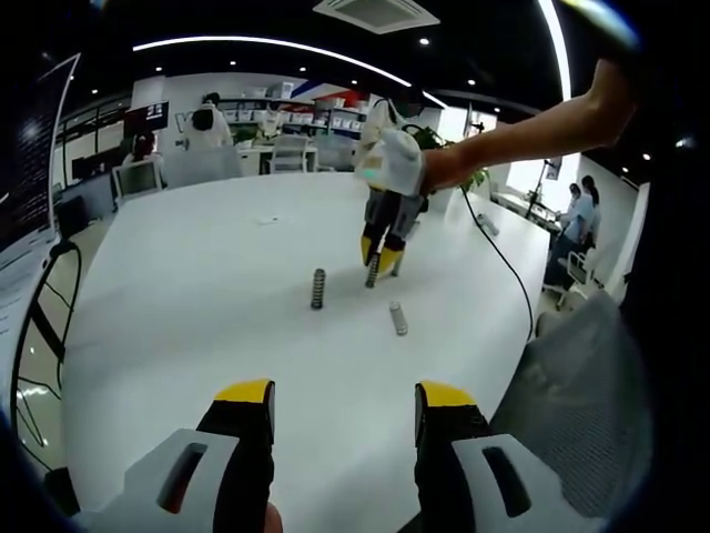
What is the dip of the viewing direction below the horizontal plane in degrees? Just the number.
31
